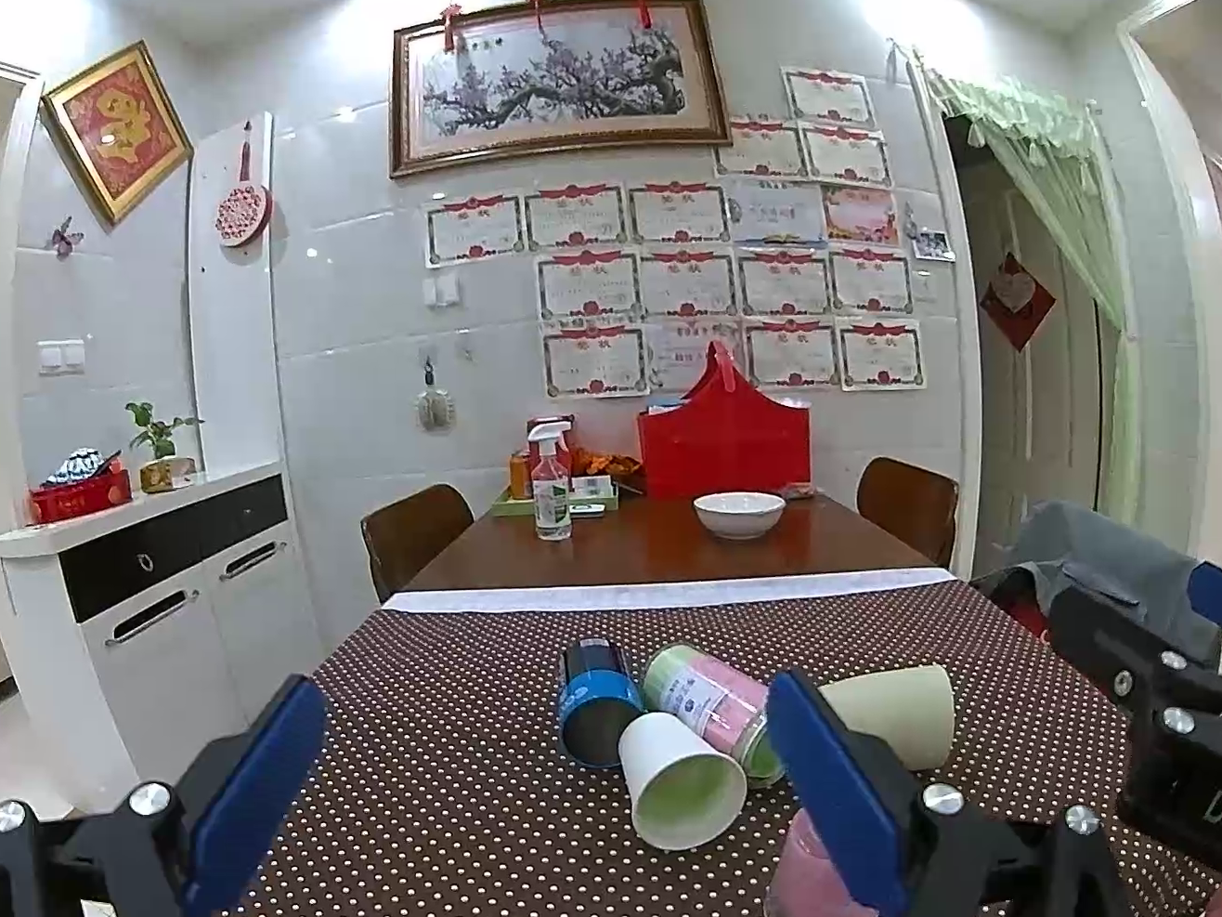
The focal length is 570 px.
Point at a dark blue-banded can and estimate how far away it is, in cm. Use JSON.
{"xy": [596, 701], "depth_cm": 40.3}
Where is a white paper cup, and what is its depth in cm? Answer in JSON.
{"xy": [689, 790], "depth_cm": 33.6}
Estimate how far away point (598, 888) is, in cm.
29.3
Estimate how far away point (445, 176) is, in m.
1.418
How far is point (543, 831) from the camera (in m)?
0.350
